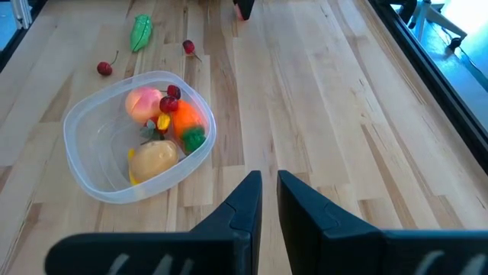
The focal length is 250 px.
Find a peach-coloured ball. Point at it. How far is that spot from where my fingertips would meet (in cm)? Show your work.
Where the fingertips would meet: at (270, 181), depth ≈ 10.9 cm
Peach-coloured ball: at (145, 96), depth ≈ 33.4 cm
Ahead = object depth − fingertip depth = 33.4 − 10.9 = 22.5 cm
Right of the fingertips ≈ -14.8 cm
Down from the fingertips ≈ -7.6 cm
Distance = √(ahead² + right² + down²) = √(22.5² + (-14.8)² + (-7.6)²) = 28.0 cm
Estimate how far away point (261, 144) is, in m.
0.349
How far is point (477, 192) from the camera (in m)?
0.313
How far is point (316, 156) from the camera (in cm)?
33.9
